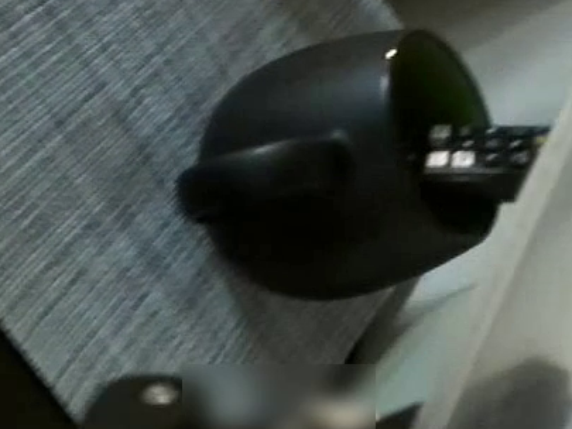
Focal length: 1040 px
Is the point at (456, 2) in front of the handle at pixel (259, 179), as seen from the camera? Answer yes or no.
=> no
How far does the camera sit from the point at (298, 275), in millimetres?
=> The depth of the point at (298, 275) is 410 millimetres.
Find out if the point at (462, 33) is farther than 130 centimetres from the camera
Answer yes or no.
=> no
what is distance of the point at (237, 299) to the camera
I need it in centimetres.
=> The point at (237, 299) lies at roughly 45.0 centimetres from the camera.
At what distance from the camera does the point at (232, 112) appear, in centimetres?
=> Looking through the camera, the point at (232, 112) is about 41.6 centimetres away.
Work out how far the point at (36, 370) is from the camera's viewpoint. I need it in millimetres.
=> The camera sees the point at (36, 370) at a depth of 354 millimetres.
